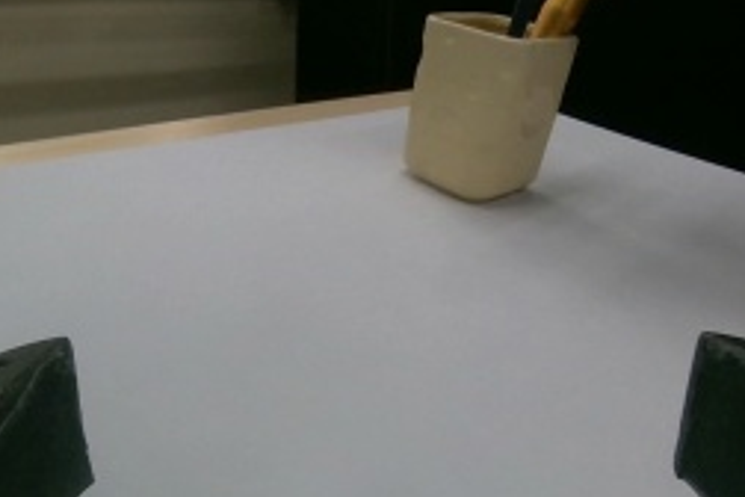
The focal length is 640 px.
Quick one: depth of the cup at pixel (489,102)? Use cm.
40.4 cm
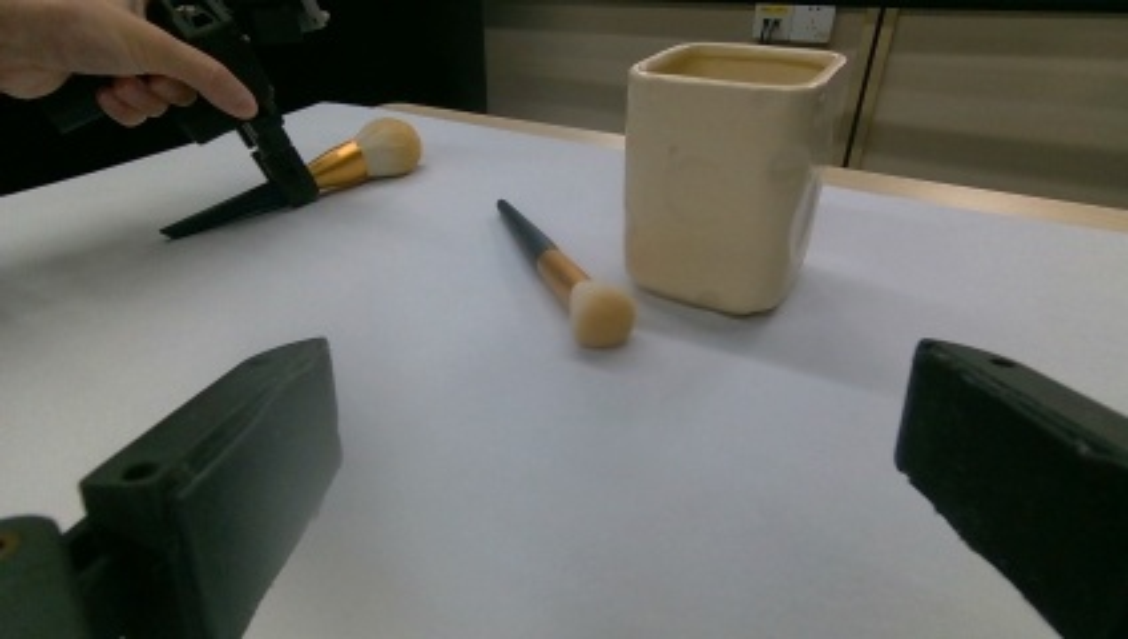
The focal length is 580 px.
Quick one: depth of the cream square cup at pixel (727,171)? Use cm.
24.0 cm
